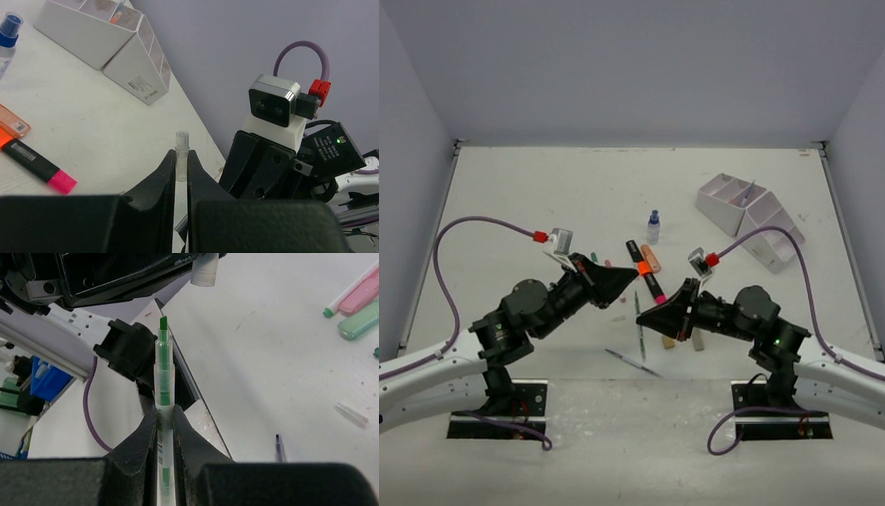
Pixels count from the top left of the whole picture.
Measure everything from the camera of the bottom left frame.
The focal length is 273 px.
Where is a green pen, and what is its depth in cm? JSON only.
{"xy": [162, 360], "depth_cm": 13.3}
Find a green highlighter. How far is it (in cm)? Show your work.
Location: (364, 319)
Edges: (359, 310), (371, 328)
Size in pixels = √((371 − 359)² + (328 − 310)²) = 22 px
Real size ≈ 2.5 cm
Depth = focal length × real size ÷ size in pixels = 273 × 2.5 ÷ 22 = 31.0 cm
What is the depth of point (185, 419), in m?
0.126
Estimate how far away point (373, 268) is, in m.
0.338
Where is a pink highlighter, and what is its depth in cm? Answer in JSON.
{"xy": [367, 290], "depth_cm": 32.6}
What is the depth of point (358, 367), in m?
0.301
